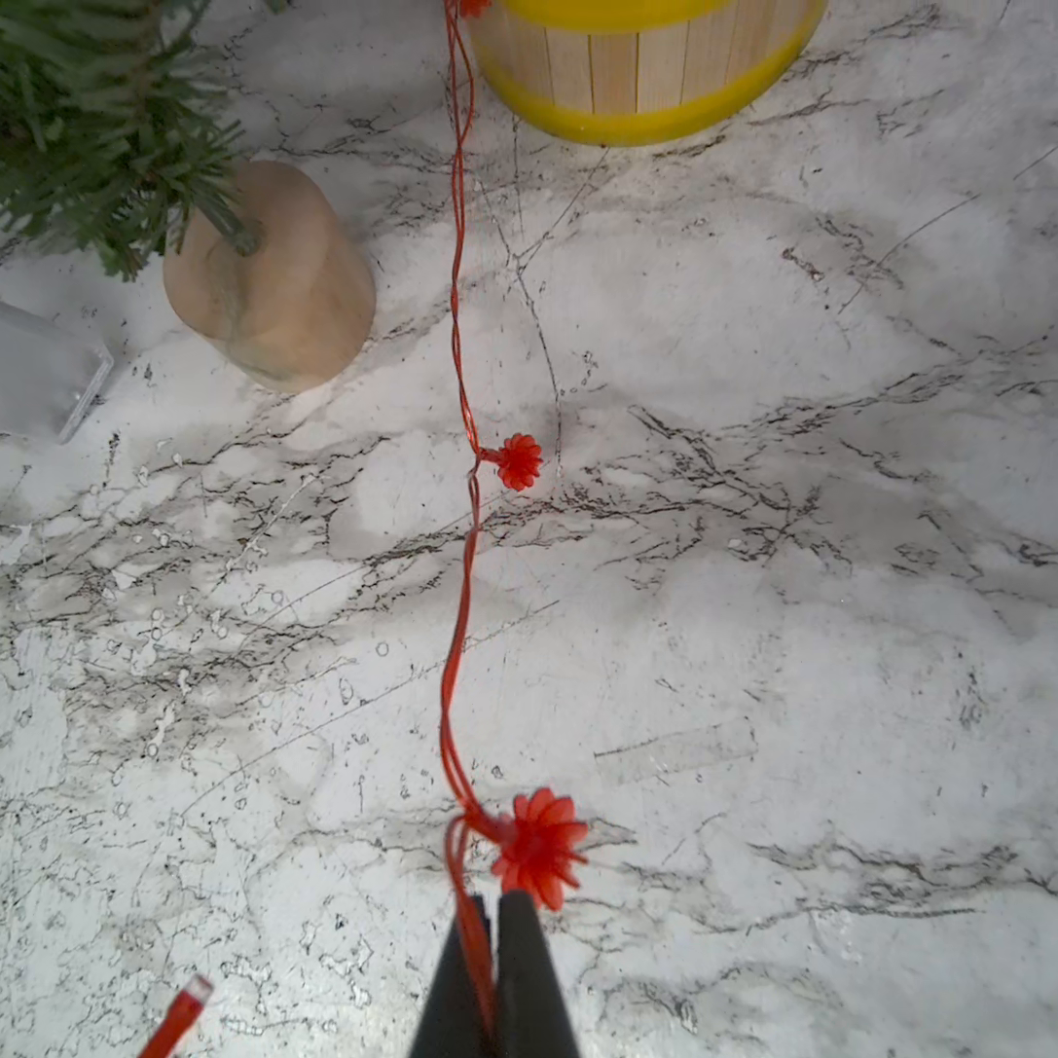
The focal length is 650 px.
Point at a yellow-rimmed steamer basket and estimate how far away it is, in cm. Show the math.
Position in the image: (605, 69)
Edges: (481, 72), (783, 72)
Apparent span = 783 − 481 = 302 px
Real span ≈ 12.9 cm
Distance from the camera = focal length × real span / apparent span = 650 × 12.9 / 302 = 27.8 cm
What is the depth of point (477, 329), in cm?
28.9
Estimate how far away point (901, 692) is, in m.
0.232
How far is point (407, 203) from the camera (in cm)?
30.7
